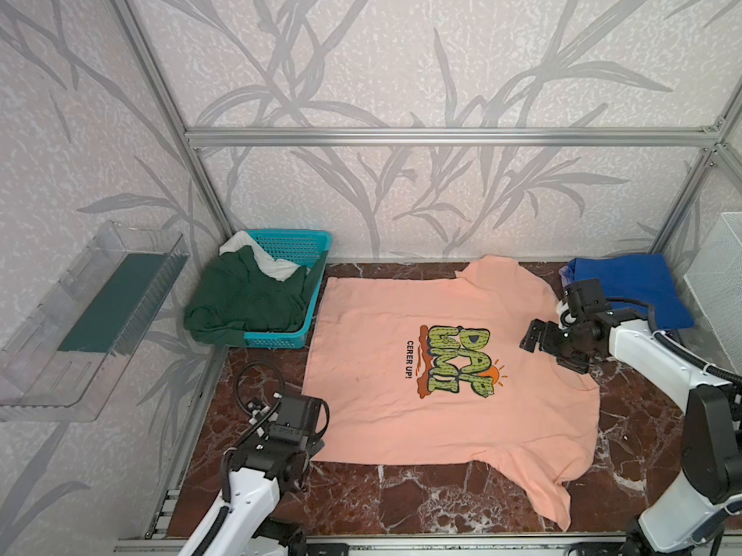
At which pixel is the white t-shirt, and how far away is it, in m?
(280, 269), 1.210 m
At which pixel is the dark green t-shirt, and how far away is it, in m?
(229, 298), 1.058 m
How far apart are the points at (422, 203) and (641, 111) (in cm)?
55.2
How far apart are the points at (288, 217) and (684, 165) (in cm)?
102.2
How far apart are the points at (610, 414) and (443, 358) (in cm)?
39.1
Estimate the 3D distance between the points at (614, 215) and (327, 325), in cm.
83.0
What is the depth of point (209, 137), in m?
0.961
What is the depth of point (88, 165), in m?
0.724
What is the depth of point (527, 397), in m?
0.967
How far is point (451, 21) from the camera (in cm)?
81.9
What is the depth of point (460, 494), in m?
0.834
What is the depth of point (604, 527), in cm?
80.4
